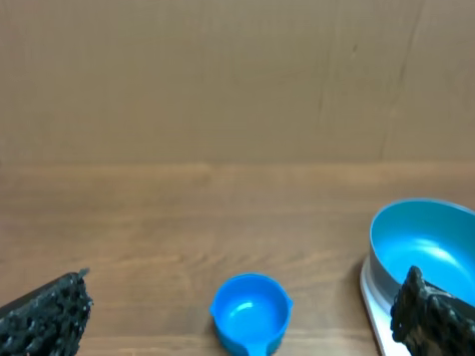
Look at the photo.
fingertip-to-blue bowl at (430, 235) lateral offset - right by 24.6cm
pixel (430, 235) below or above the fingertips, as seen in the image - above
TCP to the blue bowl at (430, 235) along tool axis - 28.7cm
